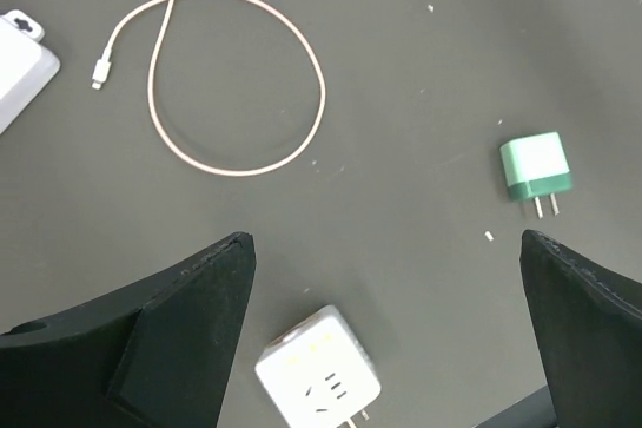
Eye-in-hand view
<question>After trading the spots of the green charger and the white cube adapter, which way would the white cube adapter have moved in the picture, right or left?
A) left
B) right</question>
<answer>B)</answer>
<question>When swapping the white cube adapter and the green charger, which object travels toward the right of the frame: the white cube adapter or the green charger?
A) the green charger
B) the white cube adapter</question>
<answer>B)</answer>
<question>Sweeping upward from the bottom border of the picture, would the green charger be reached before the white cube adapter?
A) no
B) yes</question>
<answer>A)</answer>
